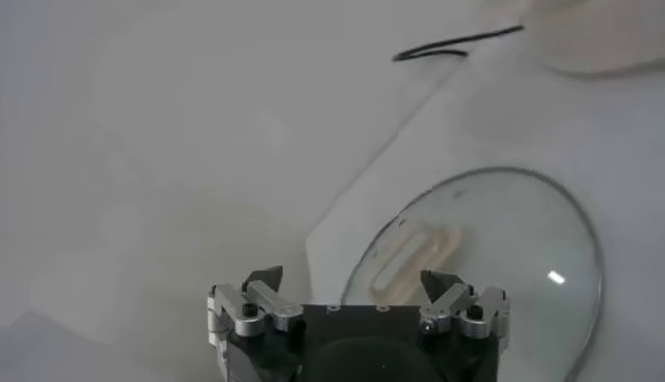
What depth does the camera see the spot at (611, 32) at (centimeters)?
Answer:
The camera is 27.8 centimeters from the spot at (611, 32).
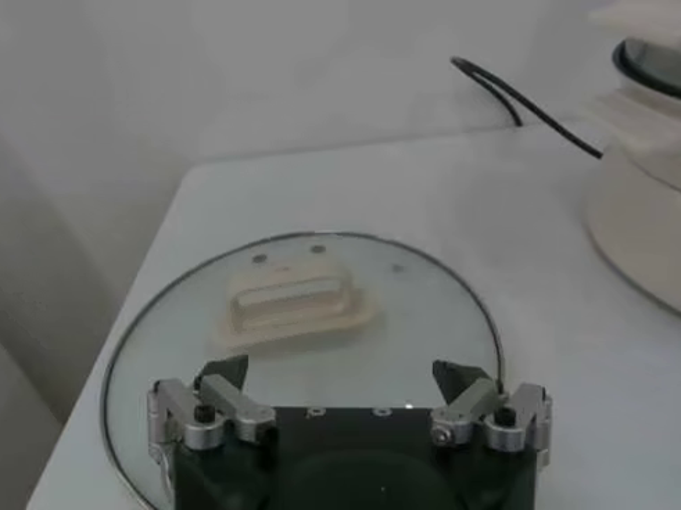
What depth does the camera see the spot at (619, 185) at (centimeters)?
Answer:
The camera is 36.1 centimeters from the spot at (619, 185).
